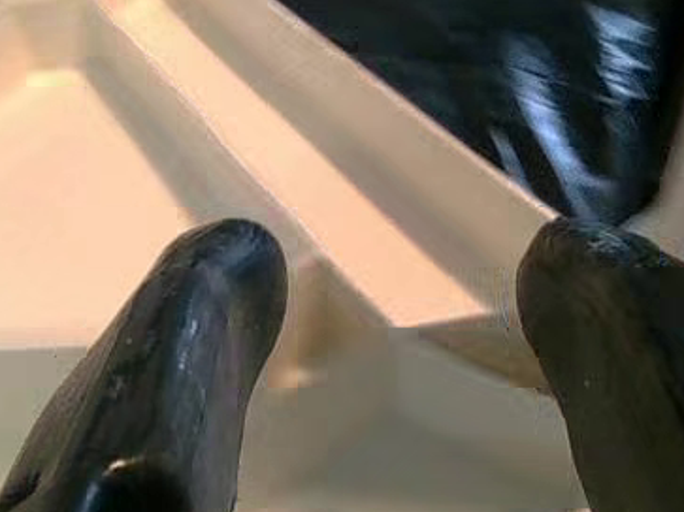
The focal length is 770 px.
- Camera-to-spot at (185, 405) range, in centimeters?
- 6.7 cm.
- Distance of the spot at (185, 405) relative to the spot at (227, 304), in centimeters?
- 1.6 cm.
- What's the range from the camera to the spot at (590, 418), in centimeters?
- 8.5 cm.
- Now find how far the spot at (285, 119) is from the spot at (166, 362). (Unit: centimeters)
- 18.8 cm.
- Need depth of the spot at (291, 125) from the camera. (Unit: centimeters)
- 24.6 cm.
